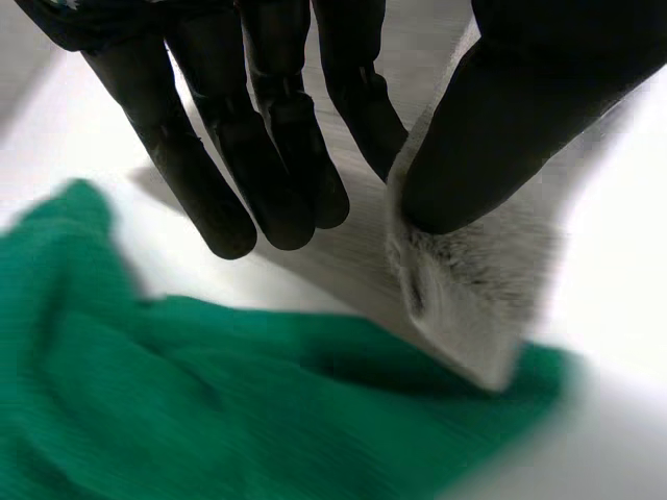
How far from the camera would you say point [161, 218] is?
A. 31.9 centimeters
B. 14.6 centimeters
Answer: A.
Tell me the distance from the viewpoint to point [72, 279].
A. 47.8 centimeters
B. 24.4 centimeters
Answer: B.
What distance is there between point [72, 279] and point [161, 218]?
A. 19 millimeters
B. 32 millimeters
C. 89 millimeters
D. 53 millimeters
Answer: C.
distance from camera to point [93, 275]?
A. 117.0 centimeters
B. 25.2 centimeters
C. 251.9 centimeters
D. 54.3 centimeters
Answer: B.
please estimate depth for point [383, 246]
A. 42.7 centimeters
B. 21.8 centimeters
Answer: B.
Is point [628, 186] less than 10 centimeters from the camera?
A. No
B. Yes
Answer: A.
